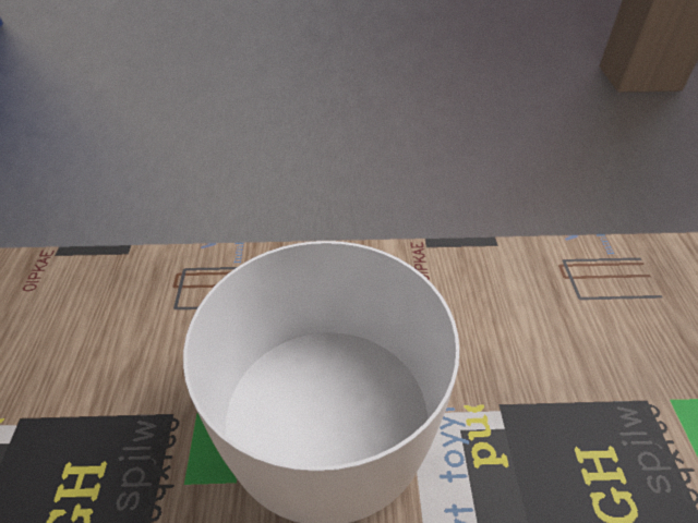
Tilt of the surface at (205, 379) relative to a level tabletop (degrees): 87
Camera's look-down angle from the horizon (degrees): 46
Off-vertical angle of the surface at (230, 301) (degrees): 2
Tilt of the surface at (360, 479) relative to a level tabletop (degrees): 88
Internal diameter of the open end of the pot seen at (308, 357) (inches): 5.1
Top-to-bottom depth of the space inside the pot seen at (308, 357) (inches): 3.1
